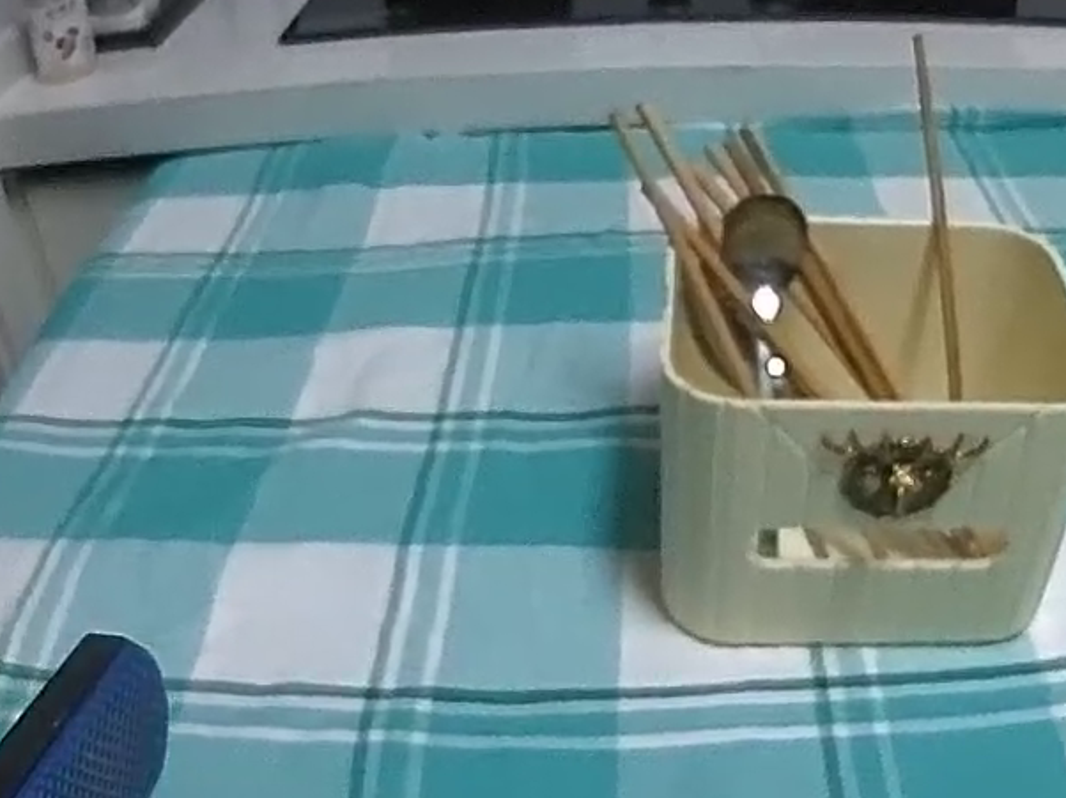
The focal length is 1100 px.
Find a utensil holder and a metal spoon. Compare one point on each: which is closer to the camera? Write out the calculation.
Utensil holder: at (806, 515), depth ~ 37.8 cm
Metal spoon: at (767, 236), depth ~ 42.6 cm
Comparison: 37.8 < 42.6
Closer: utensil holder
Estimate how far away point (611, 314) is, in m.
0.61
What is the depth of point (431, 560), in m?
0.46
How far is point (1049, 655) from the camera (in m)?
0.41
